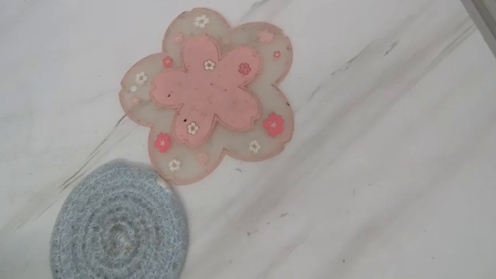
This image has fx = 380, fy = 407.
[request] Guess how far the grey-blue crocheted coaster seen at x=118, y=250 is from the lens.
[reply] 27.8cm
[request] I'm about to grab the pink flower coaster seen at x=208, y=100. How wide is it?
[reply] 14.5cm
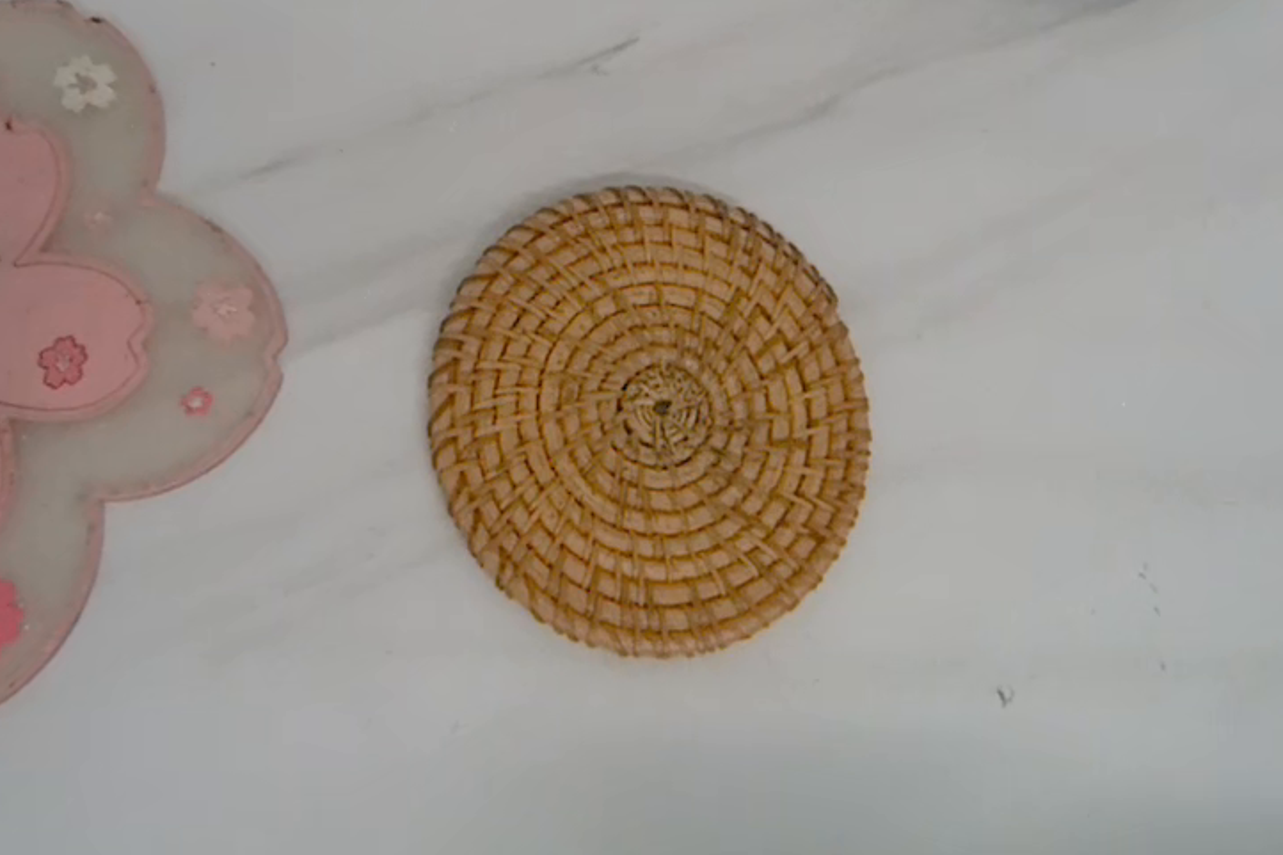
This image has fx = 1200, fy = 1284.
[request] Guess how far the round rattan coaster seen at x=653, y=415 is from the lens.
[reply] 28.6cm
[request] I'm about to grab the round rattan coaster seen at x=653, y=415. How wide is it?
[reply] 10.6cm
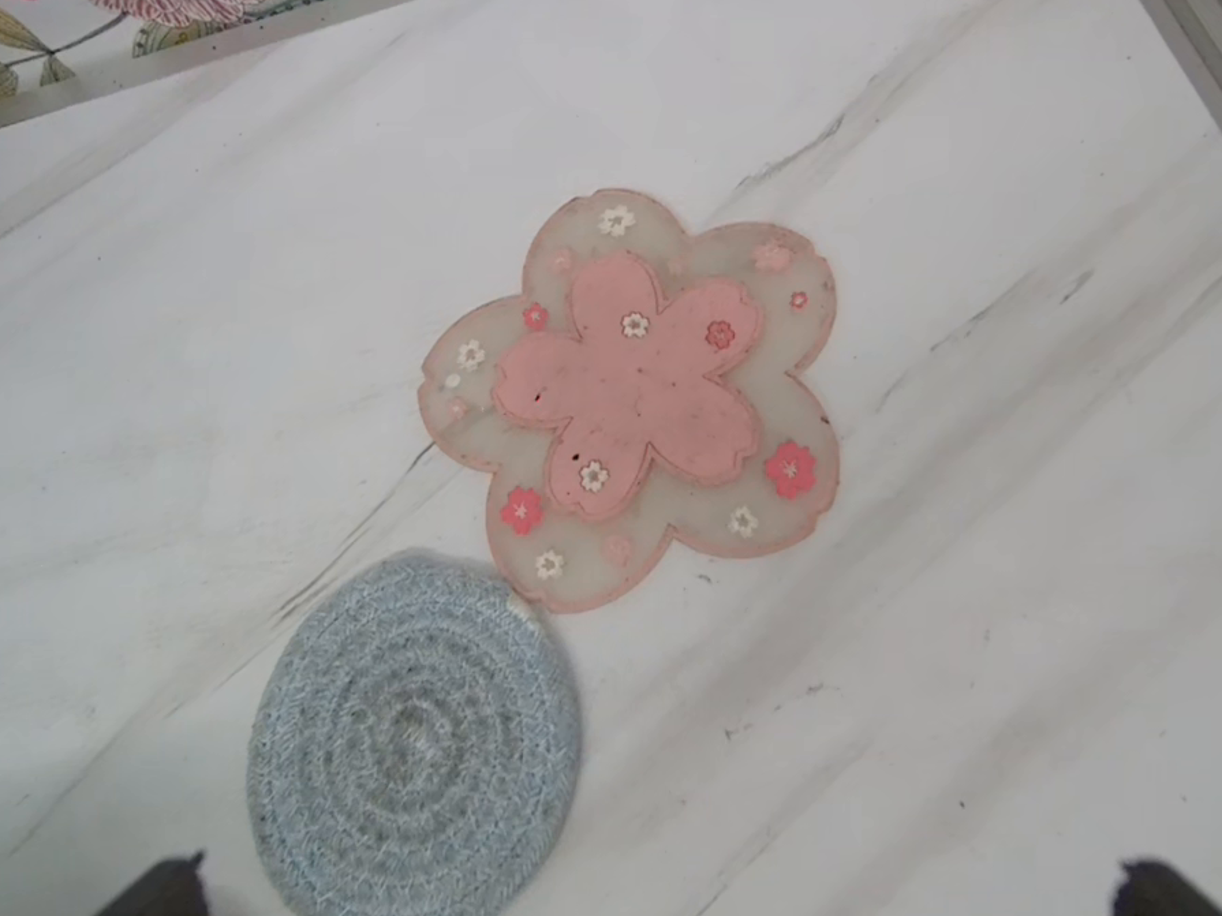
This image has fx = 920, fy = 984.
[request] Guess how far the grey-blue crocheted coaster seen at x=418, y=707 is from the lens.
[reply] 28.7cm
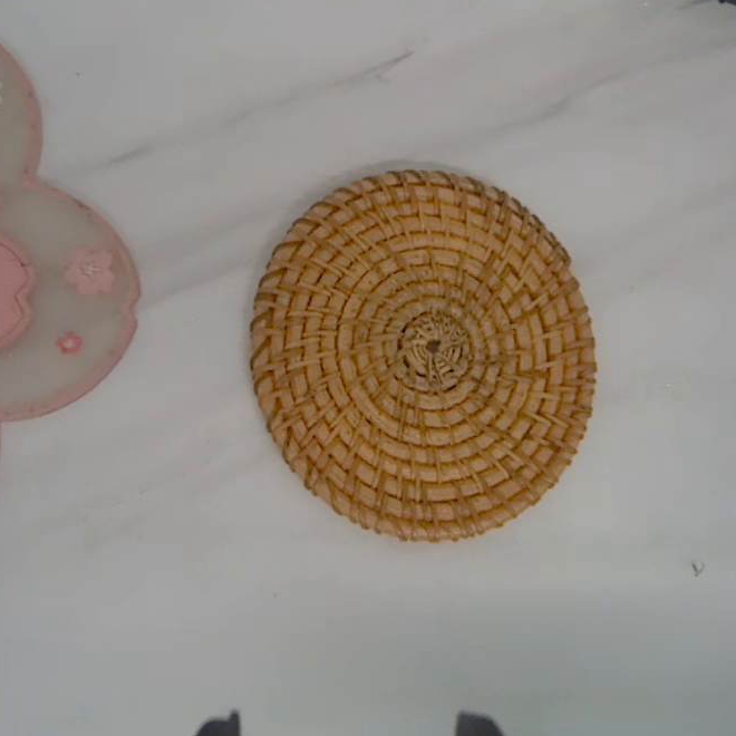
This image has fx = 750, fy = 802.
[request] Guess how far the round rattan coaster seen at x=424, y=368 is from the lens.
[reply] 22.9cm
